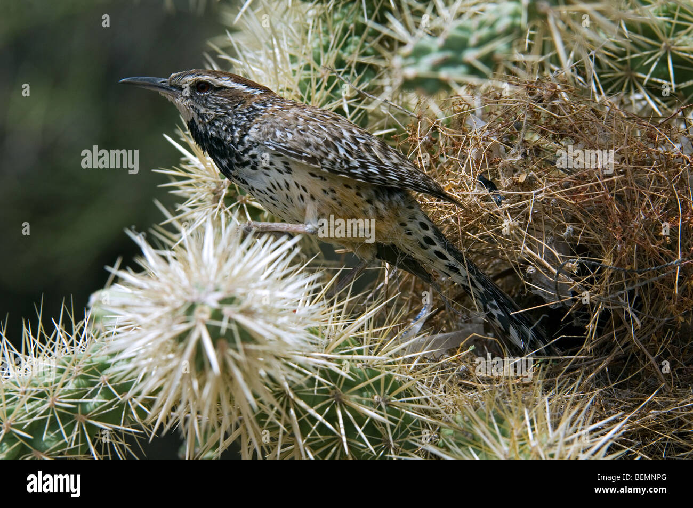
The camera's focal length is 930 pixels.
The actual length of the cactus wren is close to 19.5 cm.
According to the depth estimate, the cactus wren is 36.0 cm from the camera.
